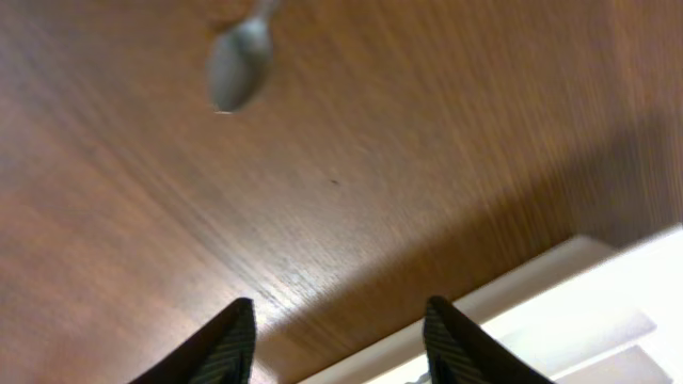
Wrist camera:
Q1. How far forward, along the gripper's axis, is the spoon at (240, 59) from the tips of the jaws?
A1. around 4.4 in

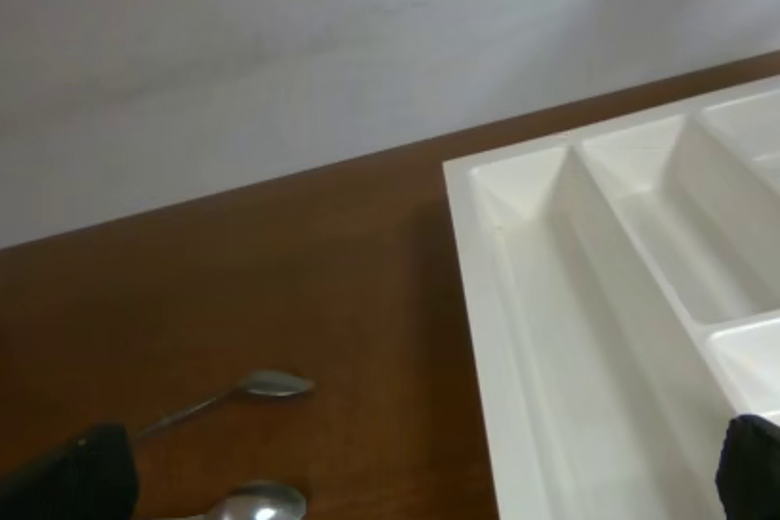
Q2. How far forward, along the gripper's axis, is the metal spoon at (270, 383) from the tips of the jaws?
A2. around 8.5 in

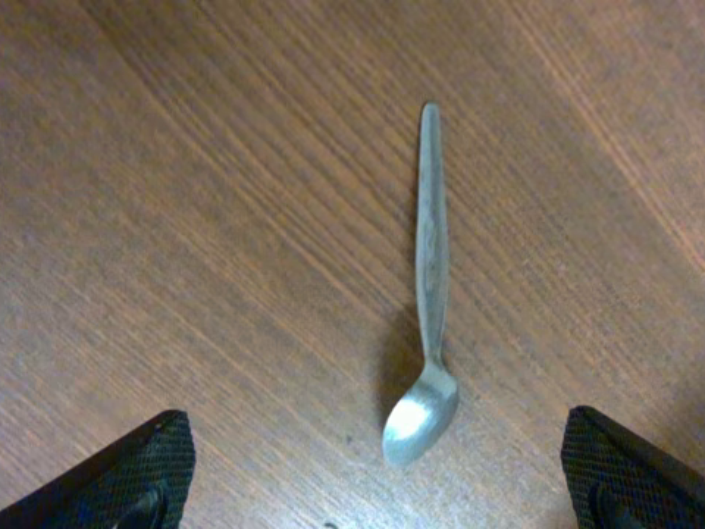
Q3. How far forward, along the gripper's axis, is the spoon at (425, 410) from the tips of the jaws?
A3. around 2.4 in

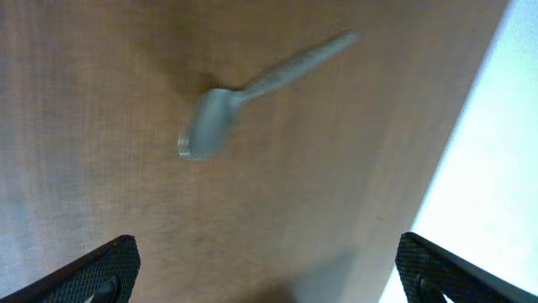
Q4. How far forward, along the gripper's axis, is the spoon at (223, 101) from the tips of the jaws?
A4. around 2.7 in

